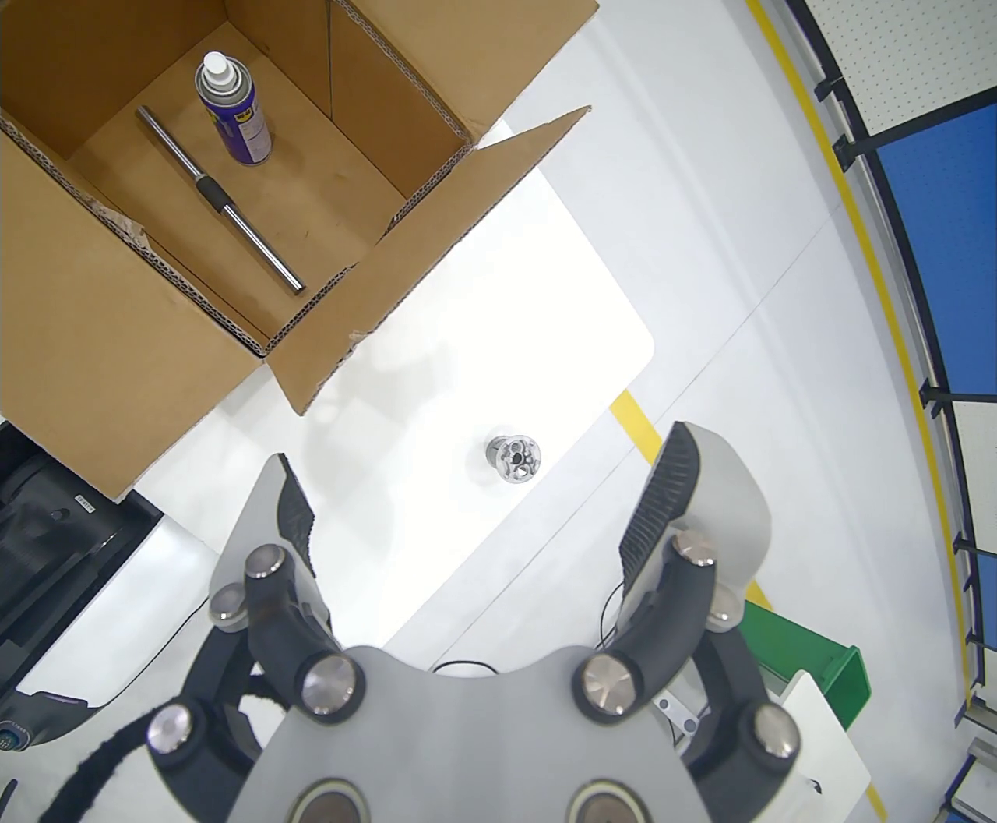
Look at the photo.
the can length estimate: 10.5 centimeters.
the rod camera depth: 35.9 centimeters.
